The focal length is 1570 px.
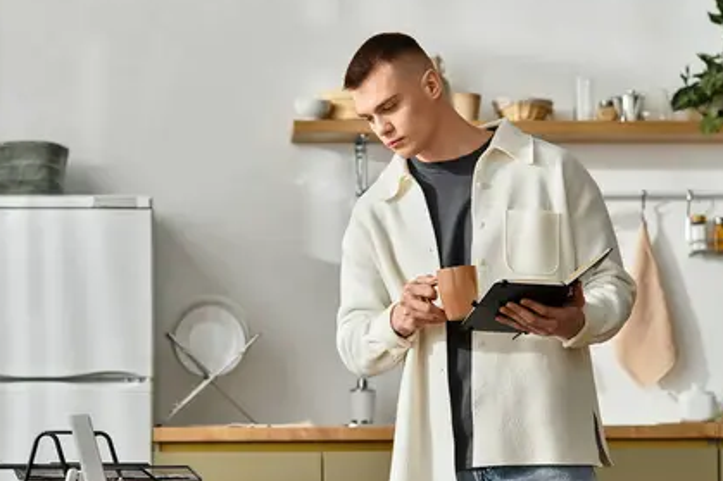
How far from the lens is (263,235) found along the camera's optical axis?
5687mm

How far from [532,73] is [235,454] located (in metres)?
1.86

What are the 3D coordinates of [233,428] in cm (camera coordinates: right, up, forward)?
(-41, -60, 499)

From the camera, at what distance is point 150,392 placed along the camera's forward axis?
5.10 metres

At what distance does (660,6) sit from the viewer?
5.88 m

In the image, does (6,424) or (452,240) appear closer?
(452,240)

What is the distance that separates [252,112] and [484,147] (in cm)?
250

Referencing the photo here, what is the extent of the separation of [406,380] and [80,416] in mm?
834

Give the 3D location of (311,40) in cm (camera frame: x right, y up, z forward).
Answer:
(-18, 73, 578)

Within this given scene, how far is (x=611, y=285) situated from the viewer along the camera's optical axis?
320 cm

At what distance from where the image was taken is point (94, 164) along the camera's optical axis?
566 centimetres

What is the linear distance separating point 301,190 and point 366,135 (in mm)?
335

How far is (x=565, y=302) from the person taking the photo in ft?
9.88

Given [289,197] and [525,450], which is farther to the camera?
[289,197]

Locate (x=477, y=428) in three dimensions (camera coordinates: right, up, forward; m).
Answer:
(0.23, -0.37, 3.12)

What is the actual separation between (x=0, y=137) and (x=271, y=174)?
0.99m

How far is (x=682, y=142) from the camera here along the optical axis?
5.79 meters

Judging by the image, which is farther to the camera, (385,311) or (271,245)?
(271,245)

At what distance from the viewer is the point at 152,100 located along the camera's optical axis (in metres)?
5.71

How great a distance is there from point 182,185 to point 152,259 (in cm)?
52

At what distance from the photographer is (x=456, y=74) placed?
228 inches
